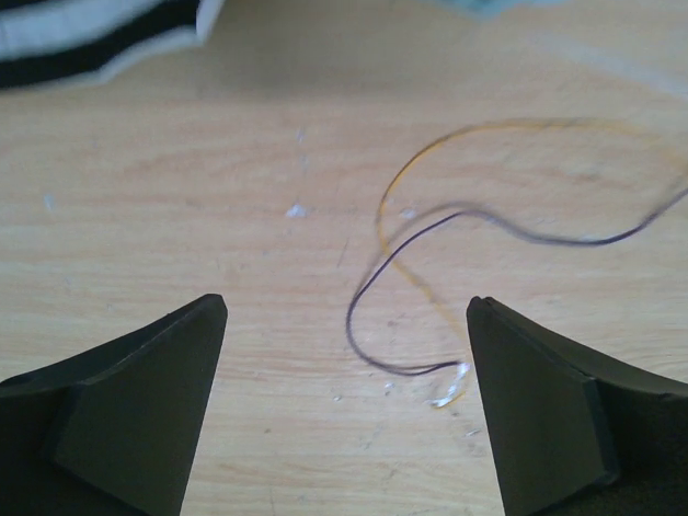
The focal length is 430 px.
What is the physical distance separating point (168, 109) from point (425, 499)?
0.317 m

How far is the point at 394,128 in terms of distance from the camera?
0.812 ft

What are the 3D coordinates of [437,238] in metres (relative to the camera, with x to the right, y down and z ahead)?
(0.057, -0.012, 0.266)

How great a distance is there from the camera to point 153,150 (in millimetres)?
242

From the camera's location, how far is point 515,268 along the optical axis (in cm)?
27.4

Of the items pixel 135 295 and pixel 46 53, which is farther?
pixel 135 295

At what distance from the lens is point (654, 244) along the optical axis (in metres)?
0.275

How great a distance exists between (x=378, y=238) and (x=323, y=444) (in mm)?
151

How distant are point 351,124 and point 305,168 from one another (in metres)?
0.036

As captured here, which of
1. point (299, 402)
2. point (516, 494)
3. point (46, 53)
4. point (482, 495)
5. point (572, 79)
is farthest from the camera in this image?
point (482, 495)

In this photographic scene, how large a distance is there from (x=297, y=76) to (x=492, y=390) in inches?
7.57

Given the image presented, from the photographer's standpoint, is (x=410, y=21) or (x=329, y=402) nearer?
(x=410, y=21)

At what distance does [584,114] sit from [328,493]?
12.02 inches

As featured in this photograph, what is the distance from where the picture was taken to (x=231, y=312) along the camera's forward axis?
0.886ft

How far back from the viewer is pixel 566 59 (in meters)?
0.244

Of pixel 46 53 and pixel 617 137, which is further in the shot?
pixel 617 137

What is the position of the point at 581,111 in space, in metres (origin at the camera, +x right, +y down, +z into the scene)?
(0.140, -0.087, 0.251)

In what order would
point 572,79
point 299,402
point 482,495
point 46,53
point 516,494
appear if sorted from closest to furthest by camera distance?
point 516,494
point 46,53
point 572,79
point 299,402
point 482,495

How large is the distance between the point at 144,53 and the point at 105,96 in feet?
0.106

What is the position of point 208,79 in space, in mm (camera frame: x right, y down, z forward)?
(-75, -98, 235)

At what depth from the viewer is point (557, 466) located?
0.280 ft

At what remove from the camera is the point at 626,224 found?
27.0cm

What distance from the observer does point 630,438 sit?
6.3 cm
